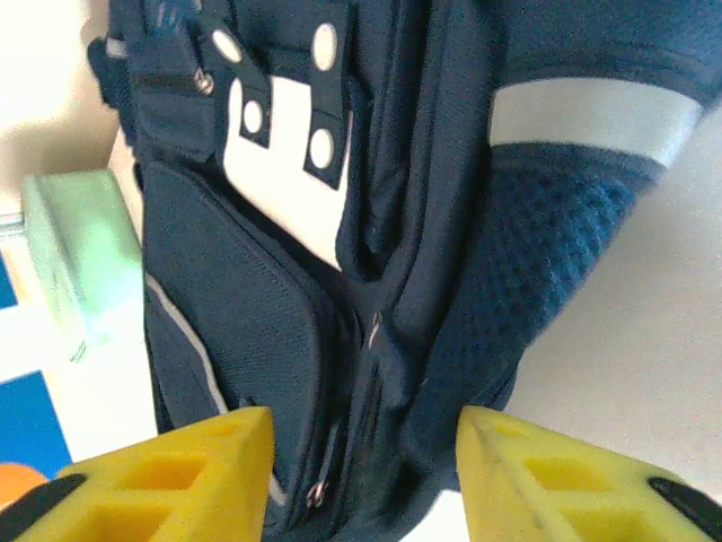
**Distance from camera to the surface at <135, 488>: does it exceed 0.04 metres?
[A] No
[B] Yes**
B

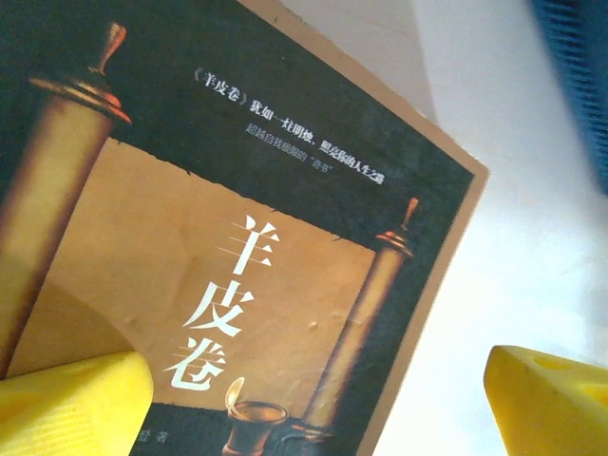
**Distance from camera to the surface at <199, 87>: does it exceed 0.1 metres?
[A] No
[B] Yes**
A

